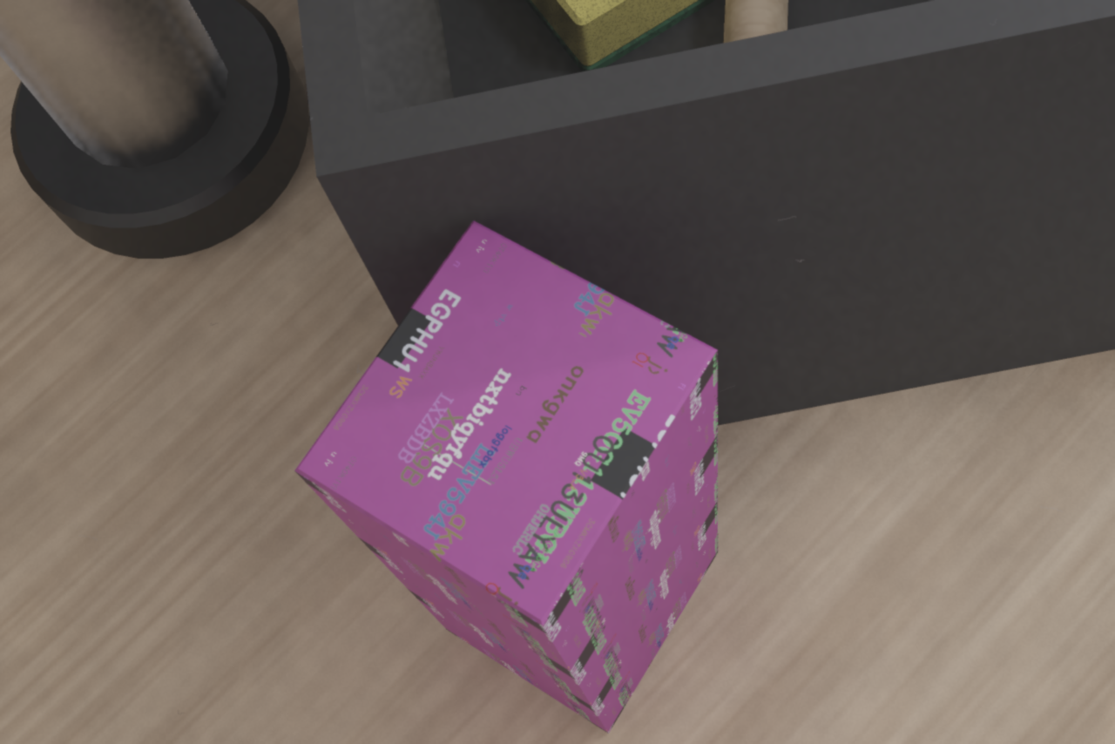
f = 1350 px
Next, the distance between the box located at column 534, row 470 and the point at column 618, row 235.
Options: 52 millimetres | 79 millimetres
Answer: 79 millimetres
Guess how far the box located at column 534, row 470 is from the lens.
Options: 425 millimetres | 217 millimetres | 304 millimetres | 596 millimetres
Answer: 304 millimetres
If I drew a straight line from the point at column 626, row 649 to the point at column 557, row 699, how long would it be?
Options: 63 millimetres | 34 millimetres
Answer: 63 millimetres
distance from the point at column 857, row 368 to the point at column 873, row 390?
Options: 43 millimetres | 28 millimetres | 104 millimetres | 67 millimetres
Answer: 28 millimetres
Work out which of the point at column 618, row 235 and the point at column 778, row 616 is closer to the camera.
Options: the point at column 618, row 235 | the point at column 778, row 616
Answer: the point at column 618, row 235
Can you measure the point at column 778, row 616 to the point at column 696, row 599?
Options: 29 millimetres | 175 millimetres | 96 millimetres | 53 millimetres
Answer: 29 millimetres
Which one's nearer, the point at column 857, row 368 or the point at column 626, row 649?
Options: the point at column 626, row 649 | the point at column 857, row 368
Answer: the point at column 626, row 649
